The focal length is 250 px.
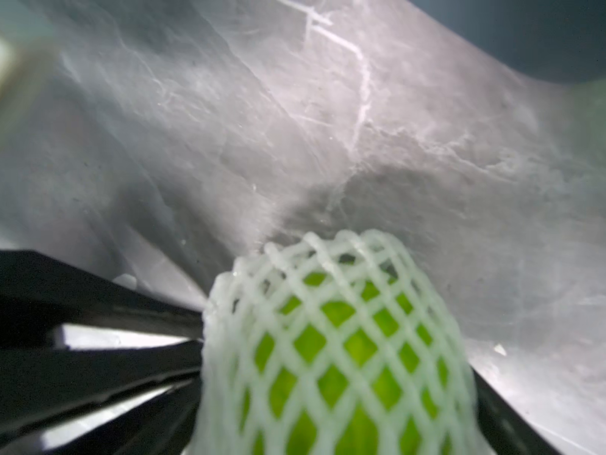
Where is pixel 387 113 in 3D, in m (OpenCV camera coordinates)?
(0.033, -0.042, 0.095)

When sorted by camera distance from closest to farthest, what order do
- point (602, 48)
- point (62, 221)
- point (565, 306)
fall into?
point (602, 48) < point (565, 306) < point (62, 221)

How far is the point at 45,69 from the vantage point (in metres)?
0.12

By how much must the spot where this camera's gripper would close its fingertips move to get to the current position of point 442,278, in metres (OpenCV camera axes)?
(0.049, -0.028, 0.009)

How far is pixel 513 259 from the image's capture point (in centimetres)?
9.8

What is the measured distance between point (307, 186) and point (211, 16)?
0.233ft

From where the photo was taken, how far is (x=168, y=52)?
10.8cm

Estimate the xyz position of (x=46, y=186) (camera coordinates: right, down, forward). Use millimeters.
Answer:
(-119, -18, 133)

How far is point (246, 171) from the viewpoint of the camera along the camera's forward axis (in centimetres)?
11.2

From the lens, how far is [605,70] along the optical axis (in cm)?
7.6

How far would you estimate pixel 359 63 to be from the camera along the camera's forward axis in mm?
94

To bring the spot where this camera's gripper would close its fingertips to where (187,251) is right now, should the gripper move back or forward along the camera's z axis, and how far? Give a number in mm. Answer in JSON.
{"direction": "forward", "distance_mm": 31}

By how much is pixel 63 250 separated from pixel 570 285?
0.23 meters

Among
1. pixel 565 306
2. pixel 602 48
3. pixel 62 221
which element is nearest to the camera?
pixel 602 48

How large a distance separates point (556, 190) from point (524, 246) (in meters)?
0.02

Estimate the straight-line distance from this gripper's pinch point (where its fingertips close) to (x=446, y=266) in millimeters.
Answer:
61

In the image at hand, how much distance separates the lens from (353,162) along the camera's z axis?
10.2cm

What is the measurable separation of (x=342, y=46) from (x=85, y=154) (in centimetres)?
12.1

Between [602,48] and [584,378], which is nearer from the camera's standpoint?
[602,48]

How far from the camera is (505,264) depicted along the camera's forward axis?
0.10 meters

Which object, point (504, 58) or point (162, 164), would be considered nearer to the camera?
point (504, 58)

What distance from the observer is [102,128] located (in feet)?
0.40

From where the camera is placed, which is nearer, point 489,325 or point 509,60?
point 509,60

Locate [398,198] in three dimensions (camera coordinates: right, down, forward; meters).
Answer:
(0.040, -0.011, 0.102)

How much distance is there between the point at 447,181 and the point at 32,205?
191mm

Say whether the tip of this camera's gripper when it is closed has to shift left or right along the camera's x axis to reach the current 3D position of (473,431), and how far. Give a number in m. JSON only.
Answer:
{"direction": "right", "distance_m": 0.035}

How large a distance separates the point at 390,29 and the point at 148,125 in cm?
10.5
